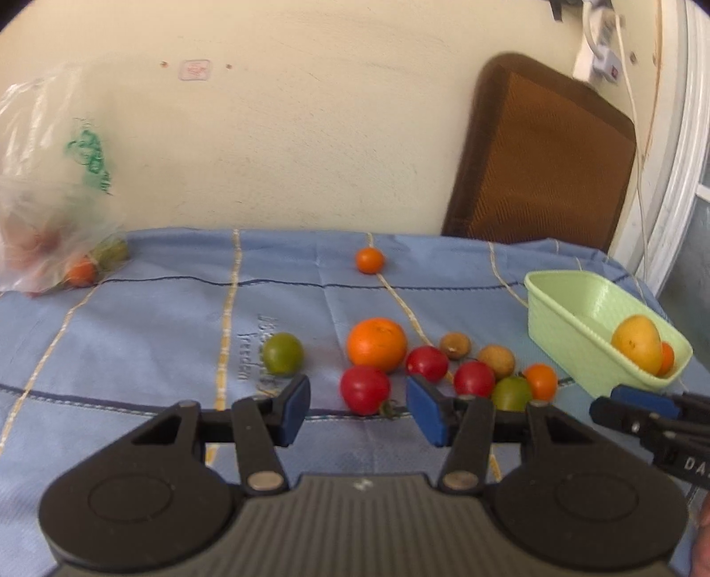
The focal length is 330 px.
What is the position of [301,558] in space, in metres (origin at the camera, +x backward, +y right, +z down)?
(-0.039, -0.009, 0.038)

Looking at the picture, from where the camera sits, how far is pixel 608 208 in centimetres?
45.7

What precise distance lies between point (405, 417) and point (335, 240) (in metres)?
0.245

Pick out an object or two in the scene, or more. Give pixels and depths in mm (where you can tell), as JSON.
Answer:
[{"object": "lone small orange", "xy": [369, 260], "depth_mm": 367}, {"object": "green tomato", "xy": [283, 353], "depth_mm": 201}, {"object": "clear plastic bag", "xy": [49, 187]}, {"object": "red tomato", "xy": [364, 389], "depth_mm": 183}]

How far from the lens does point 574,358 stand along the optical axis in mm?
236

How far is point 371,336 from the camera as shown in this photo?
0.216 metres

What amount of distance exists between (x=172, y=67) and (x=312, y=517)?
0.409 metres

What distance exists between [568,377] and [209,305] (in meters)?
0.318

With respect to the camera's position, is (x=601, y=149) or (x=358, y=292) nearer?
(x=358, y=292)

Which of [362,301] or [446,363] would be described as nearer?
[446,363]

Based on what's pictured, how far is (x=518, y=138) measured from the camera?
0.354 m

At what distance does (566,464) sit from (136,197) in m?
0.443

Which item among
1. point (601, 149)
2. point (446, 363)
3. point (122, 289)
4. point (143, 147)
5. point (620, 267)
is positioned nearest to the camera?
point (446, 363)

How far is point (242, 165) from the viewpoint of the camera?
336 mm

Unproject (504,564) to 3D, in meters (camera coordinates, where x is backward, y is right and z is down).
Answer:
(-0.036, 0.022, 0.040)

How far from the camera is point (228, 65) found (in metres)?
0.265

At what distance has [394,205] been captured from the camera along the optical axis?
40.5 cm

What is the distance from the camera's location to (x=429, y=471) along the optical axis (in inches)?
6.32
